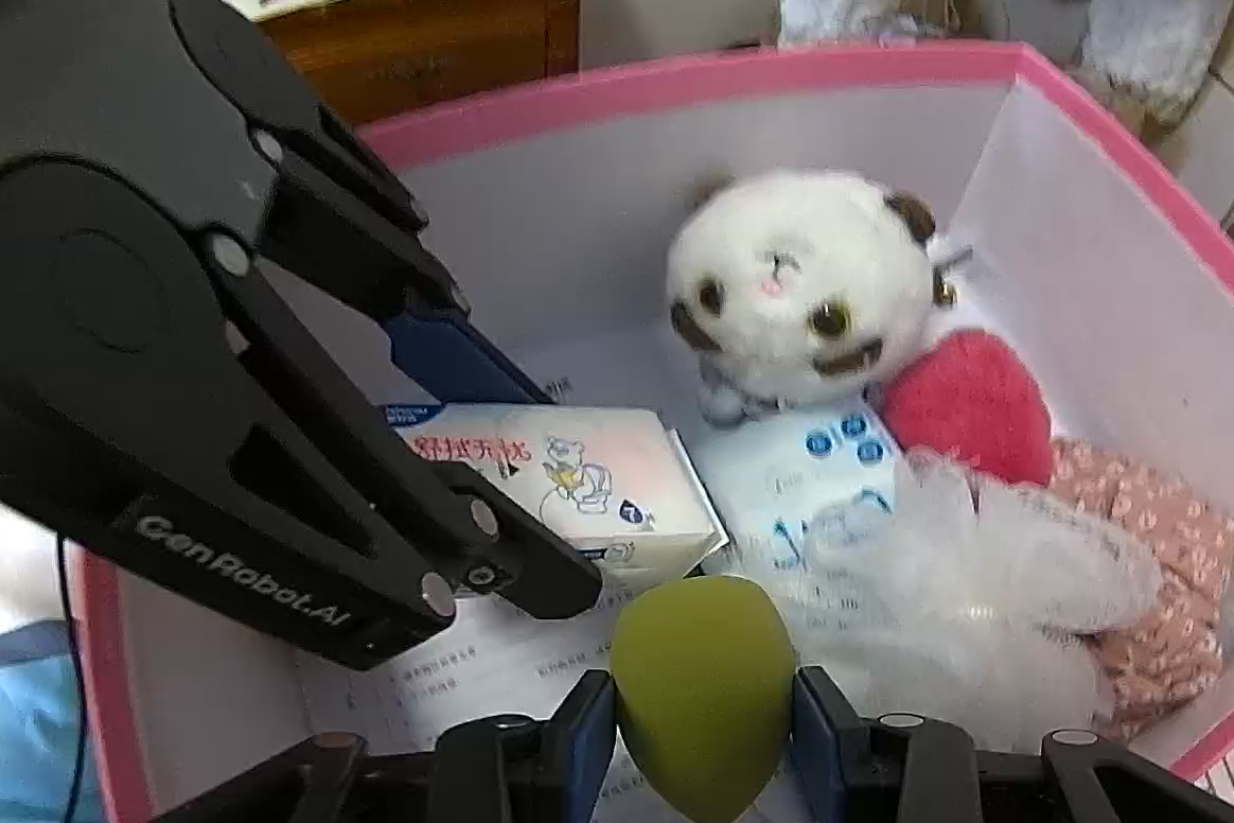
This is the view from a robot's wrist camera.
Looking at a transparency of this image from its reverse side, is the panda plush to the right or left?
left
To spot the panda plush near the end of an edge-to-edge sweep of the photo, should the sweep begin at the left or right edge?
left
